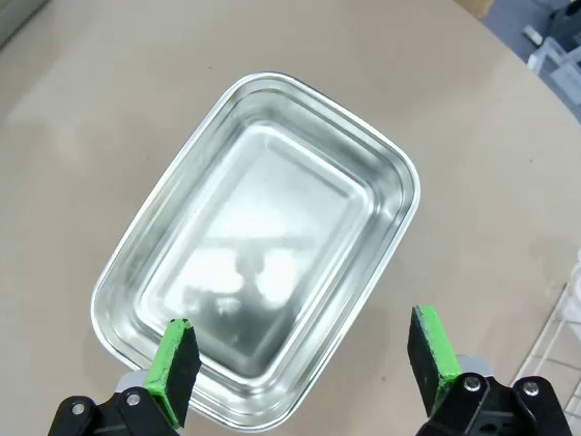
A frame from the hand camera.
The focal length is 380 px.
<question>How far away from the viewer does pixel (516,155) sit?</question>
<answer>28.6 centimetres</answer>
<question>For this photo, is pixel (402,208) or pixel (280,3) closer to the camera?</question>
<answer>pixel (402,208)</answer>
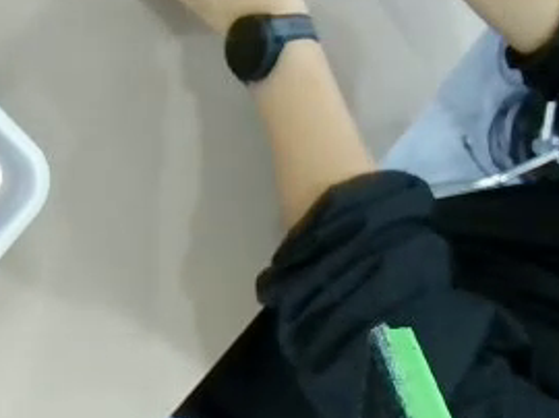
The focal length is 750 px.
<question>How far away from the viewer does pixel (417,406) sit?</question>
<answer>11.1 centimetres</answer>
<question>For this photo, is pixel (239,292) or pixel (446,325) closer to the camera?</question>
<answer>pixel (446,325)</answer>
